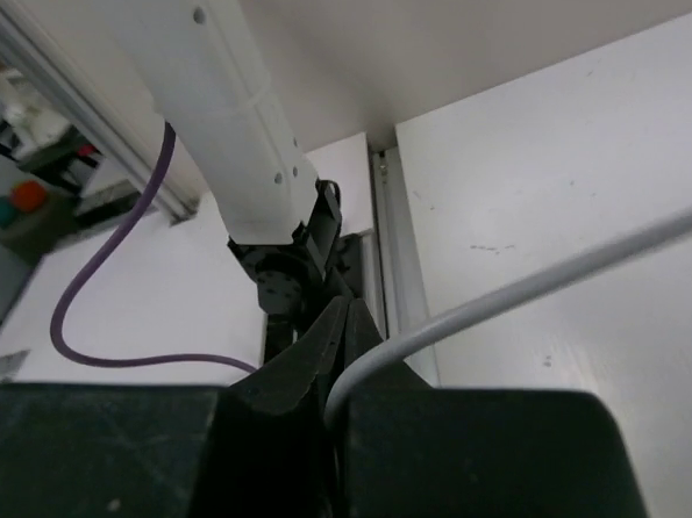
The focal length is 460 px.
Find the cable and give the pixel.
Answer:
[530,286]

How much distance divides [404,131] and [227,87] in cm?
38.8

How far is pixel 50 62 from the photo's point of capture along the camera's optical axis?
1.660 feet

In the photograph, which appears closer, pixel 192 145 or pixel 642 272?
pixel 192 145

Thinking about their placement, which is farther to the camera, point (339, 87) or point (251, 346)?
point (339, 87)

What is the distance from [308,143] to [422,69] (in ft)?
0.60

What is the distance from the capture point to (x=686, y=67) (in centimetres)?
44.9

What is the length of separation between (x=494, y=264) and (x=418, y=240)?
0.09m

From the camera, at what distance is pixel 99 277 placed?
686mm

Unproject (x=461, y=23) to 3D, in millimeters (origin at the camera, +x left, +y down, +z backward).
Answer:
(-136, -279, -525)

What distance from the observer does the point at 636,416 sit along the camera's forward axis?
0.931 feet

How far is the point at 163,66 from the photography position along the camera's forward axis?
22.9 centimetres

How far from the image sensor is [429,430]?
0.03m

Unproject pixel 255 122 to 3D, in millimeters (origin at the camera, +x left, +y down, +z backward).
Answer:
(51, -77, -257)

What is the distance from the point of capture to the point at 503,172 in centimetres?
47.0

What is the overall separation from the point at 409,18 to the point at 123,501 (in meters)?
0.58

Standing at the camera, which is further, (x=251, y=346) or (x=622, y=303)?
(x=251, y=346)

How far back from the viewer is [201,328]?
1.697 ft
